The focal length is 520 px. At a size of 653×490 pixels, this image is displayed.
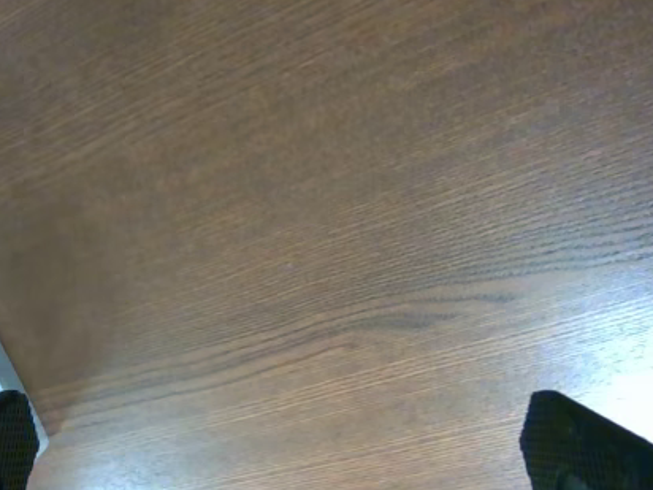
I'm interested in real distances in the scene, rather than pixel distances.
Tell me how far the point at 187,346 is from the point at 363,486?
0.149 metres

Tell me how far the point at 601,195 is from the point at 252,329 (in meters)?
0.216

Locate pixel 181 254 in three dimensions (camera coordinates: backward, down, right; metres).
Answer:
(-0.330, 0.006, -0.095)

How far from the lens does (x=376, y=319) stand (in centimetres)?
32.3

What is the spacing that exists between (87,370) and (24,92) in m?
0.198

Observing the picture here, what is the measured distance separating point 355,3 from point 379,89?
49 millimetres

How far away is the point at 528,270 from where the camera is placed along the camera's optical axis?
30.5cm

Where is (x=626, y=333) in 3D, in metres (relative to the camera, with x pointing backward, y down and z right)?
(-0.307, 0.049, 0.167)

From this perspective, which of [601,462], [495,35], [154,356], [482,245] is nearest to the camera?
[601,462]

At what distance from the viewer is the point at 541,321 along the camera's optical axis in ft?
1.019

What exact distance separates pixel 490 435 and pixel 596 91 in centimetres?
20.7

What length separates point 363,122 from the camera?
29.7 centimetres

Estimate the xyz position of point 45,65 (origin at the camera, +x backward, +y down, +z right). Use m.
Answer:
(-0.313, -0.117, -0.183)

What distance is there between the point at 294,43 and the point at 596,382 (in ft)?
0.860

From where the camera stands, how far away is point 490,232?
30.3cm

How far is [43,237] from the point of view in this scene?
13.38 inches

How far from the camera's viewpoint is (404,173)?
0.988 feet

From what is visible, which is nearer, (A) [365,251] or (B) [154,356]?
(A) [365,251]

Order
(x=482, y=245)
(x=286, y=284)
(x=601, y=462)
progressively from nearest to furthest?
(x=601, y=462) < (x=482, y=245) < (x=286, y=284)

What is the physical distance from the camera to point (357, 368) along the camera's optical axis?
332 millimetres

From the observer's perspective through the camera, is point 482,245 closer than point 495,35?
No

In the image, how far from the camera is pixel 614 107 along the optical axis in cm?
28.1
